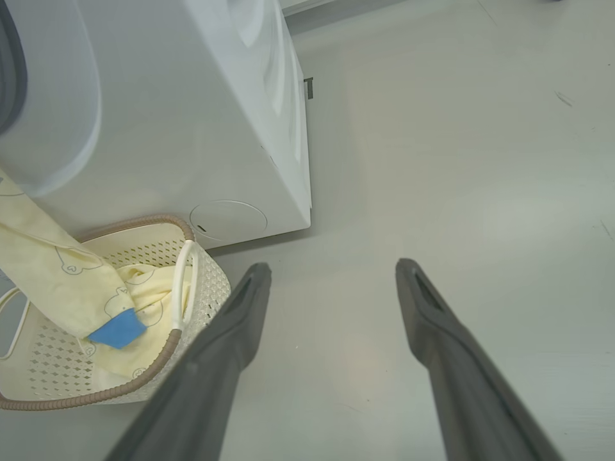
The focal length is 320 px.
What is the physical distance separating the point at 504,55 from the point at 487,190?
0.35 meters

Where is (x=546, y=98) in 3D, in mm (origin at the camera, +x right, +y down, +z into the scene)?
(426, -237, 540)

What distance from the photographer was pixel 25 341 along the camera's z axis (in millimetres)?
449

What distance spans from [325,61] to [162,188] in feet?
1.91

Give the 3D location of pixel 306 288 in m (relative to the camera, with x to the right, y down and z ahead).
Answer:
(-0.002, 0.091, 0.491)

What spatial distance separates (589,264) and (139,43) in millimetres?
552

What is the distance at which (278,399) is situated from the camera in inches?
16.28

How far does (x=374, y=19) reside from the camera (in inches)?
33.36

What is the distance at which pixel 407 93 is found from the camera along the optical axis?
655mm

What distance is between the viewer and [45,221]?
0.43 meters

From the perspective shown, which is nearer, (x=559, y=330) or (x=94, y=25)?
(x=94, y=25)

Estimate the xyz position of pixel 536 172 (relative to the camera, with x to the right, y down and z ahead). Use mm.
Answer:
(358, -92, 471)

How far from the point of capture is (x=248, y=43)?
1.278 feet

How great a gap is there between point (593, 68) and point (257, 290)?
0.77 m

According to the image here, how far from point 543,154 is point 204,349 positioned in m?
0.59

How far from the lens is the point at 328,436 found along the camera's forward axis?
37.0 cm

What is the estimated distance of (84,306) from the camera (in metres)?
0.44

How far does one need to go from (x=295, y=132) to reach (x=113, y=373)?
0.45 metres

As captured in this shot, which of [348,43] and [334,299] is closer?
[334,299]

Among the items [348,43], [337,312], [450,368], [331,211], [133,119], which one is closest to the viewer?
[450,368]

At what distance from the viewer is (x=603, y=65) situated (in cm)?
53.9

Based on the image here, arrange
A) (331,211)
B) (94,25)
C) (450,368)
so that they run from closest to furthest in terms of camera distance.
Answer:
1. (450,368)
2. (94,25)
3. (331,211)

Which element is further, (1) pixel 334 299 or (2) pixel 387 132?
(2) pixel 387 132
